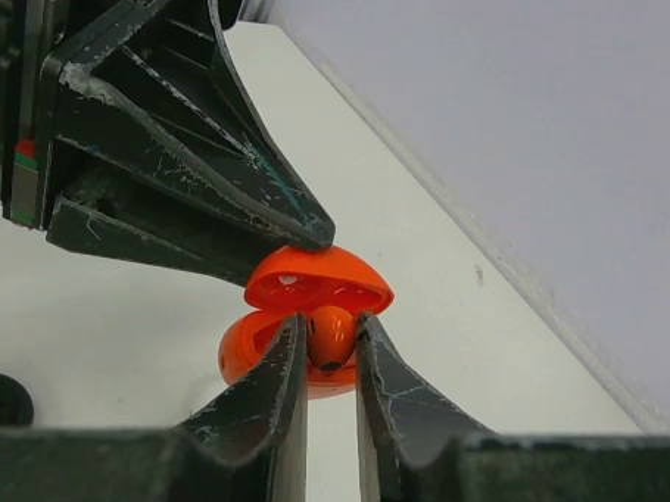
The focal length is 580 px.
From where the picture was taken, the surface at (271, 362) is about 108 mm away.
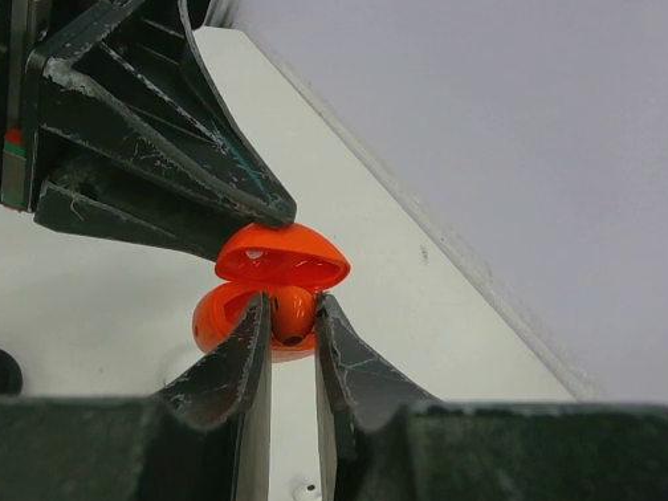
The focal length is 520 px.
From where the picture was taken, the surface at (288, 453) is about 356 mm away.
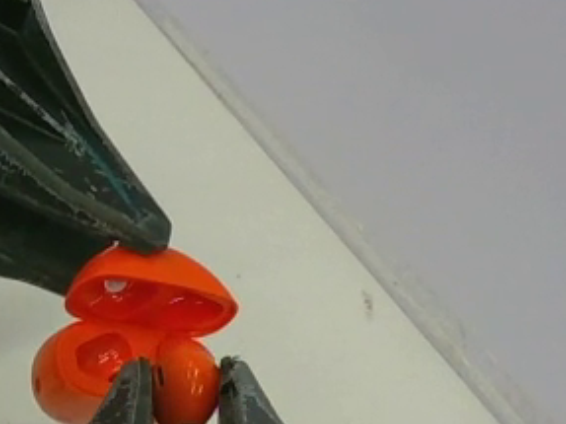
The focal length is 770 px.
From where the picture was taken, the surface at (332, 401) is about 515 mm away.
